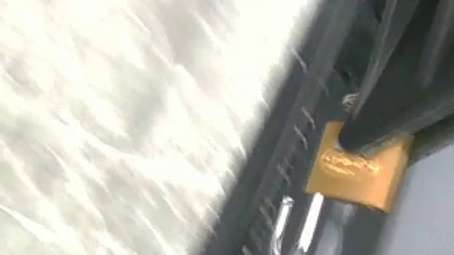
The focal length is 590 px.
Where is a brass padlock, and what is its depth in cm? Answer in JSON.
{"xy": [345, 177], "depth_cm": 22.2}
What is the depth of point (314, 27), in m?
0.561
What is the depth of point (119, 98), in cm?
47.7
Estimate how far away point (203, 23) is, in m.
0.519
